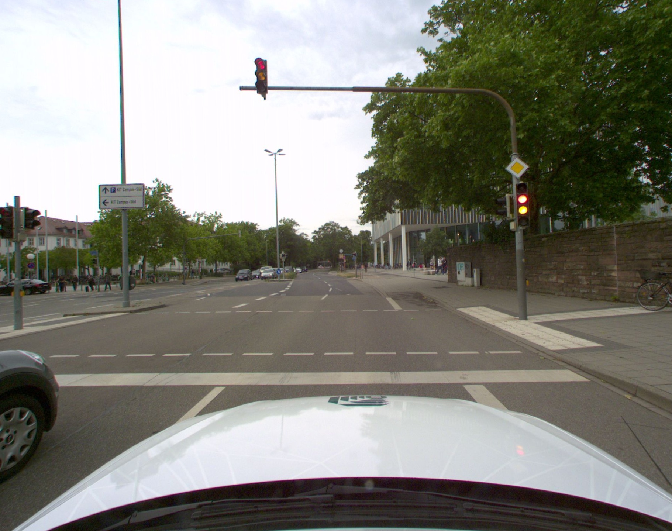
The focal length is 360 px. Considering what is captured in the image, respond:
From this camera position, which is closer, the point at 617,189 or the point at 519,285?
the point at 519,285

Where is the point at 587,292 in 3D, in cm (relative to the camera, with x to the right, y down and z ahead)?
(822, 87, 1133)

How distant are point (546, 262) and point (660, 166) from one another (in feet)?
22.0

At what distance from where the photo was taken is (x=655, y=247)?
8.91 metres

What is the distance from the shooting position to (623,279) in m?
9.94

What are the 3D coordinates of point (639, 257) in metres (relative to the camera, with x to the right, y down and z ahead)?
(8.29, -0.21, 9.40)

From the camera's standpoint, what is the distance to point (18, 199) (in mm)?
9821

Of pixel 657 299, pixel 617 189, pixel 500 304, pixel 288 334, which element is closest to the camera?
pixel 288 334

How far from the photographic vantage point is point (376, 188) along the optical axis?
59.1 ft

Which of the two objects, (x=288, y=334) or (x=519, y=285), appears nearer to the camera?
(x=288, y=334)

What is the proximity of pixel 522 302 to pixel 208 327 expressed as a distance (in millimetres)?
9663

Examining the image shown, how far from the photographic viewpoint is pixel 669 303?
340 inches

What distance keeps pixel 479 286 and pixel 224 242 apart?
59128mm

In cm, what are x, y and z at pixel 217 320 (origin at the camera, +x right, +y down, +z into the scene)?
(-334, 152, 1032)

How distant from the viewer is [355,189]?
18.9 m

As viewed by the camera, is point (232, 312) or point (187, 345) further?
point (232, 312)

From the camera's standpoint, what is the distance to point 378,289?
22.6 meters

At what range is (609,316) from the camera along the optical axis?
319 inches

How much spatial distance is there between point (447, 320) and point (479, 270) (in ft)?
34.5

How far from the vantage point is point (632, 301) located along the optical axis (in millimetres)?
9648

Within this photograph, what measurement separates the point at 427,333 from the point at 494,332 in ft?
4.78

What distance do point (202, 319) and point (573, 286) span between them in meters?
12.1

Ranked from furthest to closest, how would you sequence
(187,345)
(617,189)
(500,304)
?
(617,189) → (500,304) → (187,345)
